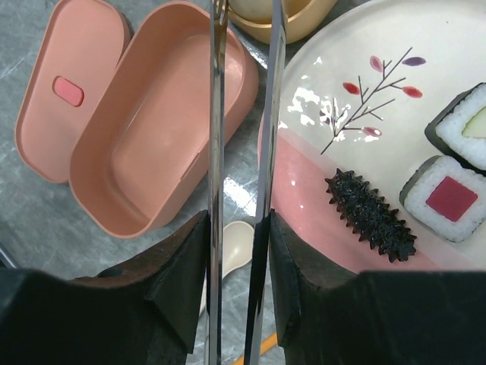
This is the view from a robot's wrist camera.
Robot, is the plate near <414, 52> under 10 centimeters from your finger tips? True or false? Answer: False
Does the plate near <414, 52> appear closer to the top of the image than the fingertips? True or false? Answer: True
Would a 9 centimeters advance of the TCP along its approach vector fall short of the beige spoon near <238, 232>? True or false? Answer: False
